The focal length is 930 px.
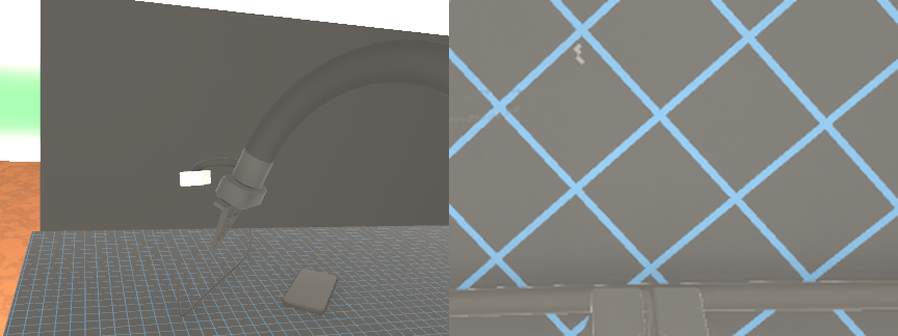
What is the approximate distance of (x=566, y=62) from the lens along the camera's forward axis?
0.157 metres

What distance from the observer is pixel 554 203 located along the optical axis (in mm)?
163

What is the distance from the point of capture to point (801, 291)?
16.2 centimetres

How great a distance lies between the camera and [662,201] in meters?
0.163

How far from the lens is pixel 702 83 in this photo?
0.520ft

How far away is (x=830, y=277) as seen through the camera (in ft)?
0.546
